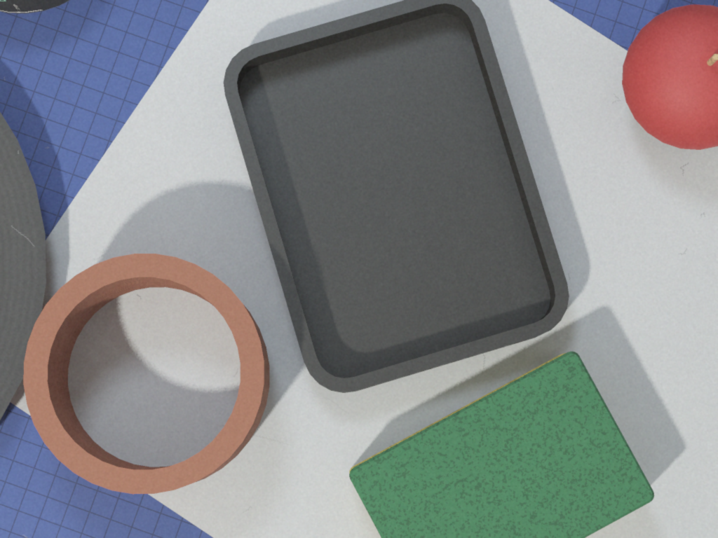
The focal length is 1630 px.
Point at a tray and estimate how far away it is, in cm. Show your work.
Position in the image: (395, 192)
Edge pixels: (344, 17), (447, 363)
Size in the image = sqrt((447 - 344)**2 + (363 - 17)**2) = 361 px
Physical size ~ 15.2 cm
Depth = focal length * physical size / size in the image = 1630 * 15.2 / 361 = 68.6 cm
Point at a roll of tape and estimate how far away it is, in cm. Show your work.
Position in the image: (60, 343)
Edge pixels: (30, 415), (260, 331)
Size in the image = sqrt((260 - 30)**2 + (415 - 331)**2) = 245 px
Physical size ~ 9.6 cm
Depth = focal length * physical size / size in the image = 1630 * 9.6 / 245 = 63.9 cm
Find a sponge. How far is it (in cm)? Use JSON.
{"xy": [510, 465], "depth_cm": 65.7}
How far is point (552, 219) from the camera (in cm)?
69.8
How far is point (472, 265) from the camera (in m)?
0.692
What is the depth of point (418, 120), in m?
0.698
